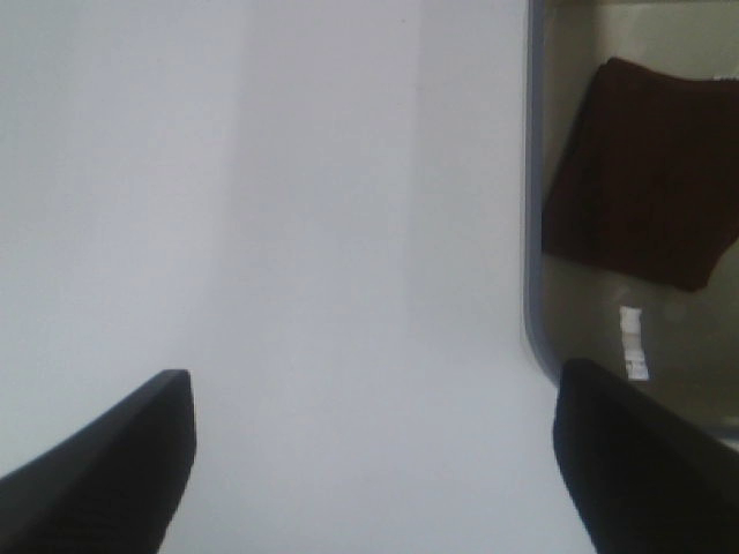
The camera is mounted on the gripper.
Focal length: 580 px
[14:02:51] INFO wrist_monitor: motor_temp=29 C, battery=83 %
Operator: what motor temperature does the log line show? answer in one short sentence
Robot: the motor temperature is 29 c.
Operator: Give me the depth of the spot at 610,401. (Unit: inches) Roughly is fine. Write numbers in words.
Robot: four inches
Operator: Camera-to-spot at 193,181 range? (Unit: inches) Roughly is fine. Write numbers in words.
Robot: twenty inches
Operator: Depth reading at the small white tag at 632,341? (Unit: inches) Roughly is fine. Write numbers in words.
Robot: seventeen inches
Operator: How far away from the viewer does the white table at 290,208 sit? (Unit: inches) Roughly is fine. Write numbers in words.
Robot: nineteen inches
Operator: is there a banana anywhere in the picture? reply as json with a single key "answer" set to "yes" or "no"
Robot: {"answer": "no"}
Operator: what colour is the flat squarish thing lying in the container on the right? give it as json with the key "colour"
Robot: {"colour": "dark brown"}
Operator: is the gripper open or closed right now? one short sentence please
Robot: the gripper is open.
